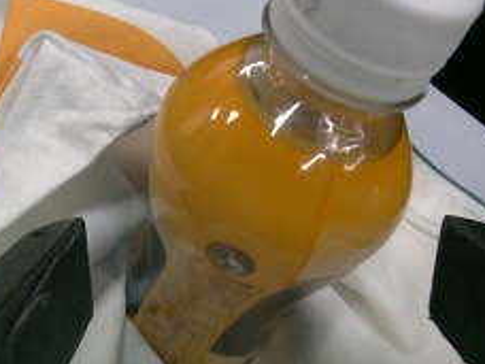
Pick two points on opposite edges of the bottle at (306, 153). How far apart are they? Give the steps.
True size ≈ 5.3 cm
Opposite edges: (206, 55), (389, 234)
Size in pixels = √((389 - 206)² + (234 - 55)²) = 256 px
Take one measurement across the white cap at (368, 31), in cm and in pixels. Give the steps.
True size ≈ 3.0 cm
Opposite edges: (271, 31), (464, 31)
Size in pixels = 464 - 271 = 193 px
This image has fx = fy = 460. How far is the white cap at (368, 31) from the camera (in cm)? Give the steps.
Depth = focal length · true size / size in pixels = 460 · 3.0 / 193 = 7.2 cm
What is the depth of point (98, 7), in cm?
18.5
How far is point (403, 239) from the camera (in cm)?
21.5
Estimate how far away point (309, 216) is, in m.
0.086
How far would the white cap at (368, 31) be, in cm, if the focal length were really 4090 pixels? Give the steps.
Depth = focal length · true size / size in pixels = 4090 · 3.0 / 193 = 63.6 cm
